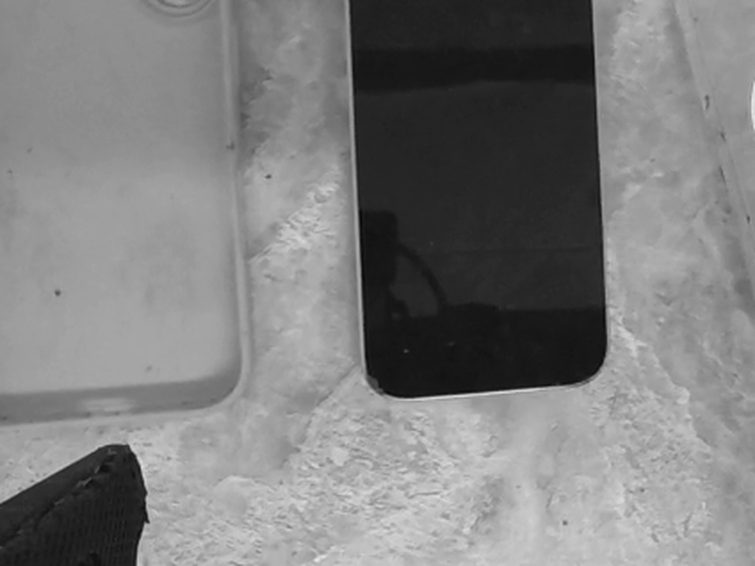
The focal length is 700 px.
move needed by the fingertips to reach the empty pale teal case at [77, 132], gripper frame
left 0.105m; up 0.014m; forward 0.106m
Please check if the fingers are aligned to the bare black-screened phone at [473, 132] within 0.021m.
yes
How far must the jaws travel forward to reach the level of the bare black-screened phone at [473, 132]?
approx. 0.117m
